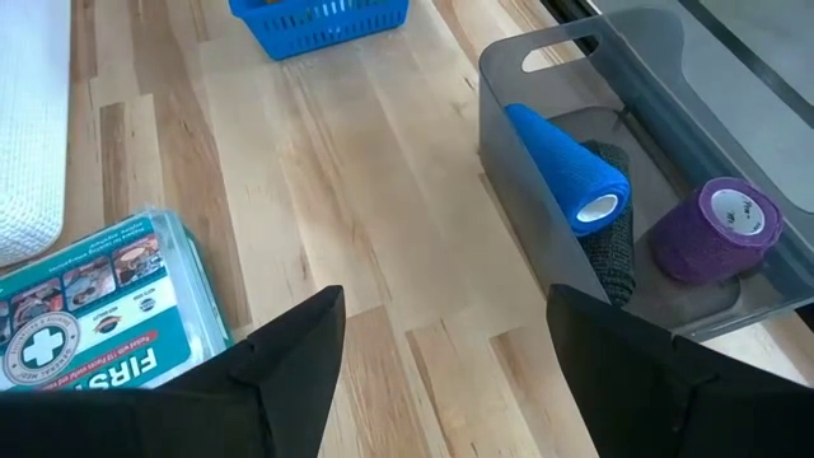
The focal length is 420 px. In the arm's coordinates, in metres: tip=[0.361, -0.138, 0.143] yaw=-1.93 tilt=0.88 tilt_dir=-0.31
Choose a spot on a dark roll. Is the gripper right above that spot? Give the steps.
Dark roll: at (614, 260)
Where the gripper would land: (448, 392)
Error right in the image ≈ 0.097 m
Error up in the image ≈ 0.065 m
Image right, in the arm's axes = (cos(yaw), sin(yaw)) = (cos(-1.93), sin(-1.93)) = (-0.352, -0.936)
Image up, in the arm's axes = (-sin(yaw), cos(yaw)) = (0.936, -0.352)
Move = error right · image right + error up · image up = 0.097 · (-0.352, -0.936) + 0.065 · (0.936, -0.352) = (0.027, -0.114) m
Target = tip + move = (0.361, -0.138) + (0.027, -0.114) = (0.388, -0.252) m
Length of the move = √(0.027² + (-0.114)²) = 0.117 m
Lined up (within 0.02 m)? 0.117 ≥ 0.02, so no
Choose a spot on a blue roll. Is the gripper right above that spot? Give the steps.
Blue roll: at (569, 166)
Where the gripper would land: (448, 392)
Error right in the image ≈ 0.069 m
Error up in the image ≈ 0.105 m
Image right, in the arm's axes = (cos(yaw), sin(yaw)) = (cos(-1.93), sin(-1.93)) = (-0.352, -0.936)
Image up, in the arm's axes = (-sin(yaw), cos(yaw)) = (0.936, -0.352)
Move = error right · image right + error up · image up = 0.069 · (-0.352, -0.936) + 0.105 · (0.936, -0.352) = (0.074, -0.102) m
Target = tip + move = (0.361, -0.138) + (0.074, -0.102) = (0.435, -0.240) m
Length of the move = √(0.074² + (-0.102)²) = 0.126 m
Lined up (within 0.02 m)? 0.126 ≥ 0.02, so no
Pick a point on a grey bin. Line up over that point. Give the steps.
Grey bin: at (550, 92)
Where the gripper would land: (448, 392)
Error right in the image ≈ 0.083 m
Error up in the image ≈ 0.205 m
Image right, in the arm's axes = (cos(yaw), sin(yaw)) = (cos(-1.93), sin(-1.93)) = (-0.352, -0.936)
Image up, in the arm's axes = (-sin(yaw), cos(yaw)) = (0.936, -0.352)
Move = error right · image right + error up · image up = 0.083 · (-0.352, -0.936) + 0.205 · (0.936, -0.352) = (0.163, -0.150) m
Target = tip + move = (0.361, -0.138) + (0.163, -0.150) = (0.524, -0.288) m
Length of the move = √(0.163² + (-0.150)²) = 0.222 m
Lined up already (within 0.02 m)? 0.222 ≥ 0.02, so no
